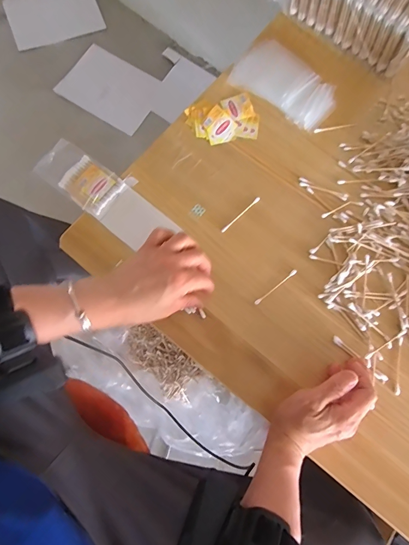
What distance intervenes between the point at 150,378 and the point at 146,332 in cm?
11.8

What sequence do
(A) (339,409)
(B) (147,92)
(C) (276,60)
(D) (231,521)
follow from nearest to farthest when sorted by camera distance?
(D) (231,521)
(A) (339,409)
(C) (276,60)
(B) (147,92)

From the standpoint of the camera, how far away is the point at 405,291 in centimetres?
45.6

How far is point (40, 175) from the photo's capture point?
18.18 inches

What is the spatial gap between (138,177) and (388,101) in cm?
39.9

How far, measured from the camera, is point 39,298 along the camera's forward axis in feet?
1.036

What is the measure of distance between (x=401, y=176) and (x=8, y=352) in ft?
1.693

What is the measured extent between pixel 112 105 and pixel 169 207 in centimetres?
80.1

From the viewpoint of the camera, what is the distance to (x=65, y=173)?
47.0 centimetres

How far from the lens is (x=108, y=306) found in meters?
0.335

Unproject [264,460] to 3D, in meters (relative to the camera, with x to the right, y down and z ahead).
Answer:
(0.062, 0.194, 0.351)

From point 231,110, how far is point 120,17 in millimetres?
935

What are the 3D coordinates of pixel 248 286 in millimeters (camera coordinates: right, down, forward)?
(58, 19, 447)

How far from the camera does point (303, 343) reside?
435mm

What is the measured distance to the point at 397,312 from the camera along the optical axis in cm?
44.8

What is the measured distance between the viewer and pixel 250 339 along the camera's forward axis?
42.7 cm

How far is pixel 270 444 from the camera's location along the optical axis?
36.1 centimetres

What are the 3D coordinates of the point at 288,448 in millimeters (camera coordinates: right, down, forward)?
(86, 180, 349)

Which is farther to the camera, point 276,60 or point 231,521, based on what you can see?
point 276,60

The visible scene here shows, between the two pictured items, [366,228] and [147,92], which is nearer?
[366,228]

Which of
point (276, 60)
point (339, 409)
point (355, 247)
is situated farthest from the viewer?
point (276, 60)

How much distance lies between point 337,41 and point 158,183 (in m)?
0.364

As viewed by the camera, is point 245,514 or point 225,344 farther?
point 225,344
